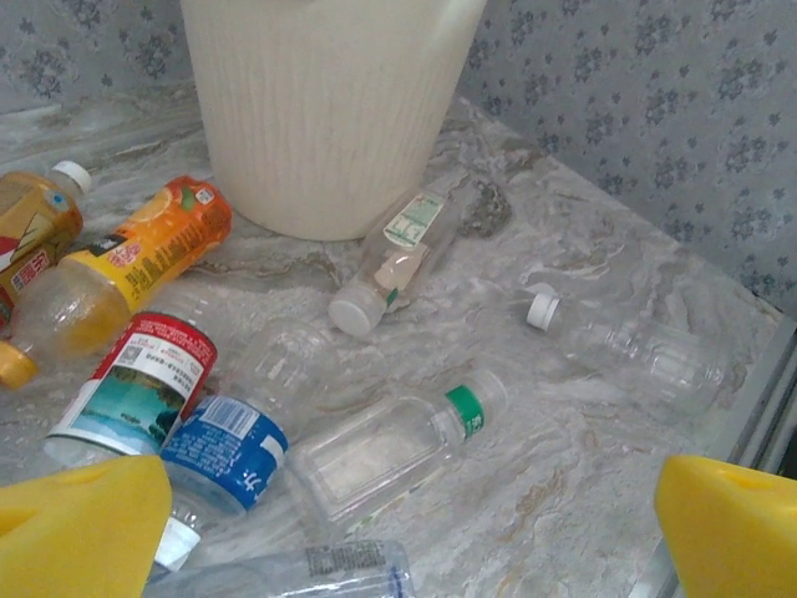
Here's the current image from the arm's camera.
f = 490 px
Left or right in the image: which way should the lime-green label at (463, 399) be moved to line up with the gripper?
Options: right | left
left
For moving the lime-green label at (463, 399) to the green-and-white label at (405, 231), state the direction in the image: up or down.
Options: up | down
up
